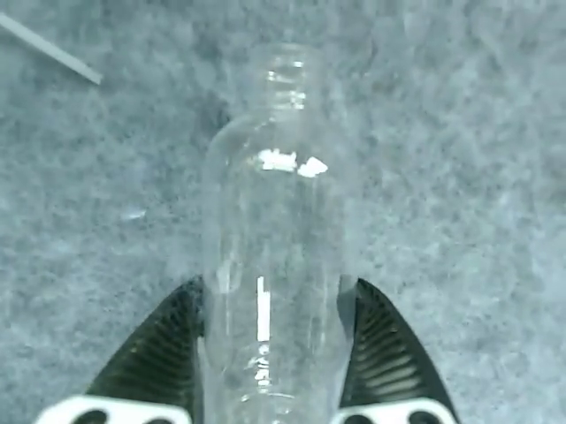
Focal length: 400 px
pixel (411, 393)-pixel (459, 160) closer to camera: Pixel (411, 393)
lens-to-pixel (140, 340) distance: 9.2 cm
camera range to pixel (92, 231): 12.5 cm
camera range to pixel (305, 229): 11.5 cm
